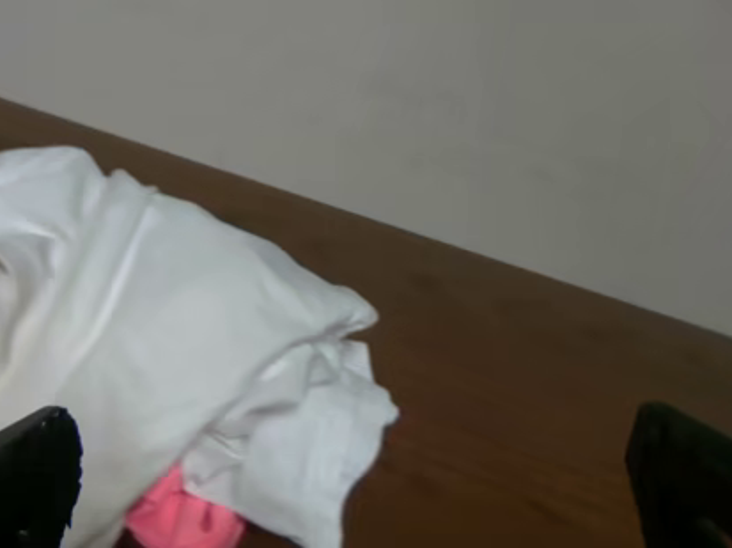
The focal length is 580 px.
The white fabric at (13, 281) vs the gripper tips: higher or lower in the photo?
higher
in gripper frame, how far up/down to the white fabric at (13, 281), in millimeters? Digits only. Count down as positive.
55
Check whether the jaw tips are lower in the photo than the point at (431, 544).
no
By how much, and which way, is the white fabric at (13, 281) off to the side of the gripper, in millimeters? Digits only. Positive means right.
-141
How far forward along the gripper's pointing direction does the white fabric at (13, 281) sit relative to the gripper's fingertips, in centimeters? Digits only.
13.9
